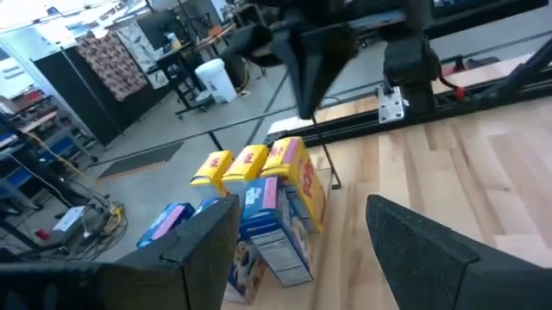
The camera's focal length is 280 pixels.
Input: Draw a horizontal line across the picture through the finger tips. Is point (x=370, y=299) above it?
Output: no
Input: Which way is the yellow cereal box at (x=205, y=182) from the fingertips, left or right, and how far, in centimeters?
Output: left 11.4 centimeters
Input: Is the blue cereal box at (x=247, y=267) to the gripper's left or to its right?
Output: left
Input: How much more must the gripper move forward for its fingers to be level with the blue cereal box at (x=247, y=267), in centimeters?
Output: 18.5 centimeters
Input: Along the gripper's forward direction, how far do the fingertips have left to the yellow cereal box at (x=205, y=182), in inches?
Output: 10.4 inches
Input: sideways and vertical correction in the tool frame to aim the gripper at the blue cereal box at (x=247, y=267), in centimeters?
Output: left 4.9 centimeters; down 19.4 centimeters
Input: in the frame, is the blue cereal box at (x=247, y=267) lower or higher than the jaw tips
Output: lower
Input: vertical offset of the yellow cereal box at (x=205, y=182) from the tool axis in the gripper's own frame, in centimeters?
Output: down 11.2 centimeters
